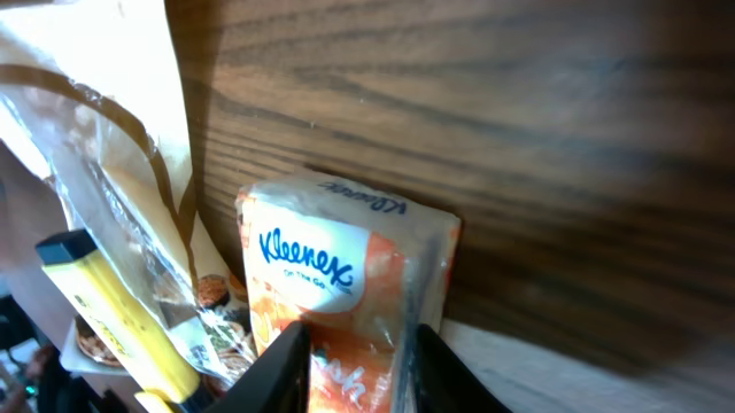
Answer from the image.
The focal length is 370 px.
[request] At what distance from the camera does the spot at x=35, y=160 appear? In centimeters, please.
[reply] 15.5 centimeters
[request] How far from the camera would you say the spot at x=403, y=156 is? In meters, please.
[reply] 0.093 meters
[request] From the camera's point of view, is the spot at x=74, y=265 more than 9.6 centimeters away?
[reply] Yep
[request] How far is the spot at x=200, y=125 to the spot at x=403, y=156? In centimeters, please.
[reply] 8.7 centimeters
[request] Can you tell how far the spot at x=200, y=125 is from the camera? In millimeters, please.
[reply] 140 millimeters
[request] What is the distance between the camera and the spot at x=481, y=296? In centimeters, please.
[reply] 9.4 centimeters
